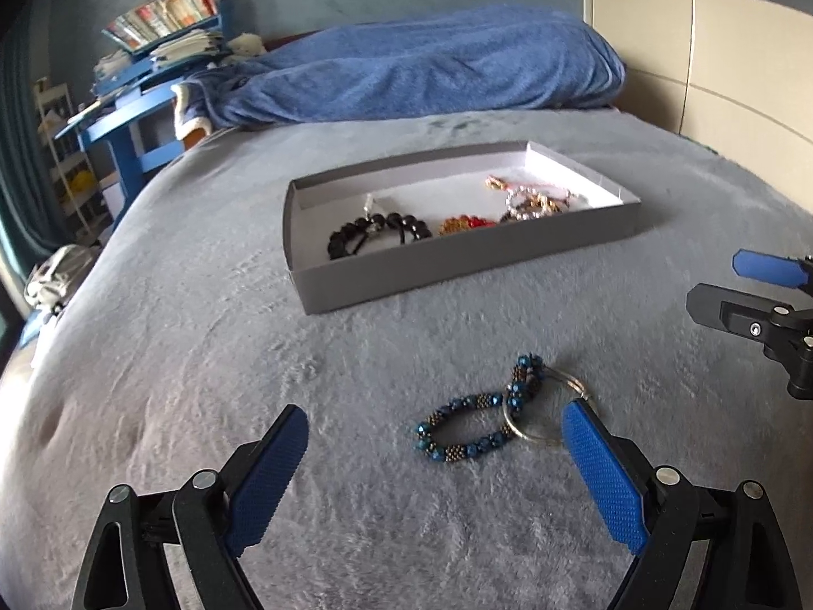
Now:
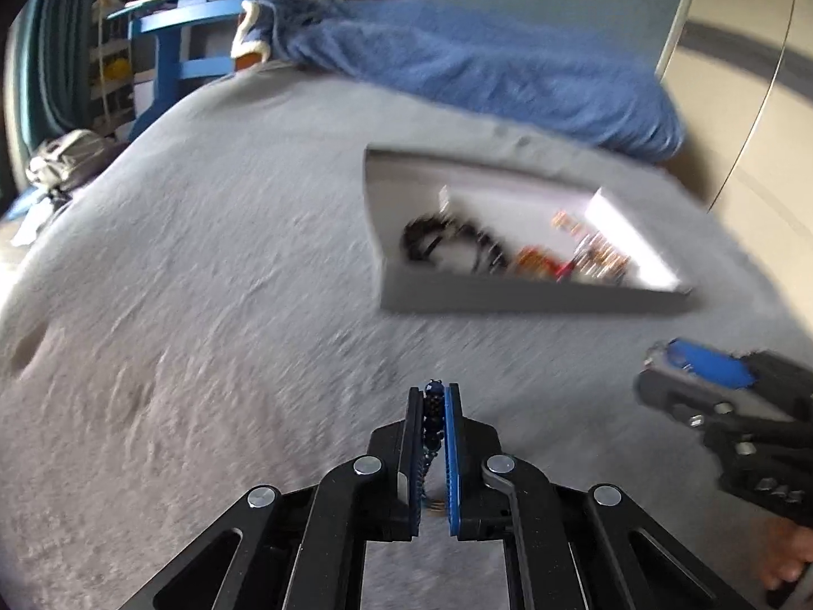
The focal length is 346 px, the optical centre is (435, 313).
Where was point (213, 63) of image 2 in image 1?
[168, 148]
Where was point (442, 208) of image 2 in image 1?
[366, 210]
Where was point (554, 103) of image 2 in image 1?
[487, 81]
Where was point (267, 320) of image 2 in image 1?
[221, 349]
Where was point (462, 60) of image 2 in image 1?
[387, 72]
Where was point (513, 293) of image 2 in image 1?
[423, 261]
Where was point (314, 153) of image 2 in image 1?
[258, 203]
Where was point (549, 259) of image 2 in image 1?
[474, 221]
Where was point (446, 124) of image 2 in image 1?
[381, 136]
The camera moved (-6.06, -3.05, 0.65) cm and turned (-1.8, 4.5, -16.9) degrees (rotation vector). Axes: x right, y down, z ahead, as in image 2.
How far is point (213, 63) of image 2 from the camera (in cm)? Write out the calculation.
Match in image 1: (168, 148)
Lens distortion: too large to triangulate
Depth by eye ≈ 104.3 cm
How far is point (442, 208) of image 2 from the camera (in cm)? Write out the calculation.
Match in image 1: (366, 210)
Lens distortion: small
With the camera's turn undone = (366, 210) rotated by (1.8, -4.5, 16.9) degrees = (372, 176)
Shift in x = 372 - 442 = -70 px
Pixels from centre = 372 - 435 = -63 px
Depth = (focal length × move right - pixels from centre × move ahead) / shift = (346 × (-6.06) - (-63) × 0.65) / (-70) = (-2096.76 - (-40.95)) / (-70) = -2055.81 / (-70) = 29.4 cm
